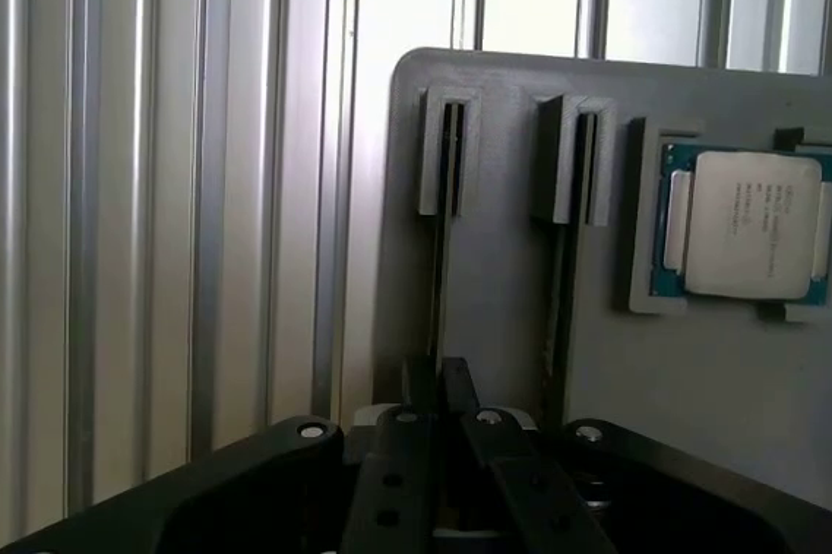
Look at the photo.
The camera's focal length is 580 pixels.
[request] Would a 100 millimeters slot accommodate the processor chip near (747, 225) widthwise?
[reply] Yes
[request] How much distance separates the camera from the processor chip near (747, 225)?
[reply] 164 millimeters
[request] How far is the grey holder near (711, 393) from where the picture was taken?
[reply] 179 millimeters
